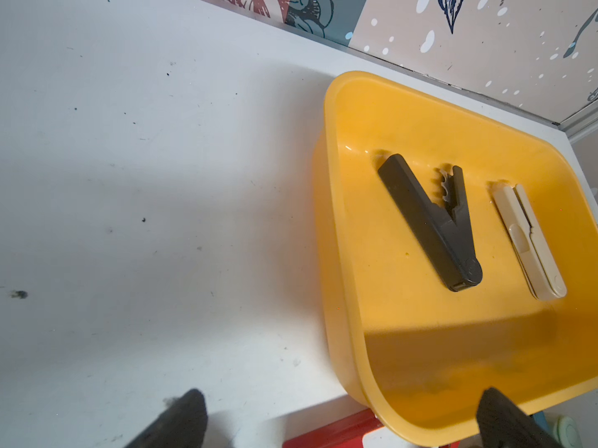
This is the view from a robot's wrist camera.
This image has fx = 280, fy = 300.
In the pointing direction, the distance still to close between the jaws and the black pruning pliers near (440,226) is 180 mm.
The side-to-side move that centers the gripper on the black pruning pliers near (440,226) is 95 mm right.
